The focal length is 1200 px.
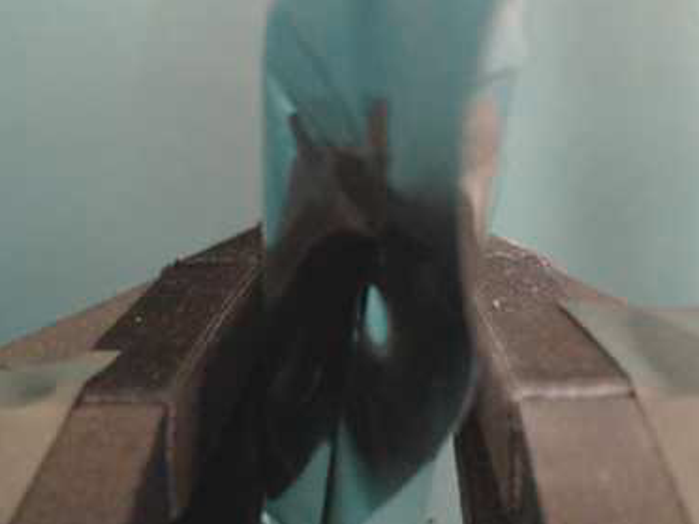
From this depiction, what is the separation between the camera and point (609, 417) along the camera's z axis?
0.08 m

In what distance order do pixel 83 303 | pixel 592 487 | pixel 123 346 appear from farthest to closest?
1. pixel 83 303
2. pixel 123 346
3. pixel 592 487

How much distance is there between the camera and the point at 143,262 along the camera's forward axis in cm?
19.0

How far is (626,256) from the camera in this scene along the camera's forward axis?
193mm

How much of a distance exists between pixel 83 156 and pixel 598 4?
9.6 cm

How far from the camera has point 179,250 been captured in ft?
0.63

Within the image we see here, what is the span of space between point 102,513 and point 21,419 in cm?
1.2

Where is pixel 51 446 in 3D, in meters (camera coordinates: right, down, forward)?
(-0.019, 0.012, 0.079)

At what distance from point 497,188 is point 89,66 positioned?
7.3 cm

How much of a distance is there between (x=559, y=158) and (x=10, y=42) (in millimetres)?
97

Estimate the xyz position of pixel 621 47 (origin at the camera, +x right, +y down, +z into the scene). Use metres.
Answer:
(0.049, -0.038, 0.212)

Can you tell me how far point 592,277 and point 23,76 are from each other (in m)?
0.10

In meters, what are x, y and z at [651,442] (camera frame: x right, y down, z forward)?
(0.019, 0.012, 0.077)

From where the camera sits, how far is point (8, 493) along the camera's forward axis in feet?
0.24

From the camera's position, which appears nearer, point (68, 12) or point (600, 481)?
point (600, 481)

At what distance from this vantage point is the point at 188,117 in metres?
0.20

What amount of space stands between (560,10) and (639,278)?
0.06m

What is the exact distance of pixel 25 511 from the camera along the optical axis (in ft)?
0.24

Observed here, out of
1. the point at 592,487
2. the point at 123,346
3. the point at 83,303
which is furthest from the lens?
the point at 83,303

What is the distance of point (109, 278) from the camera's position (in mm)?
188

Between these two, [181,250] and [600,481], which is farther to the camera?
[181,250]

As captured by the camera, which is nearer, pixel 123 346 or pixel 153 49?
pixel 123 346

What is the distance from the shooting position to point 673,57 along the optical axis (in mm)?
211
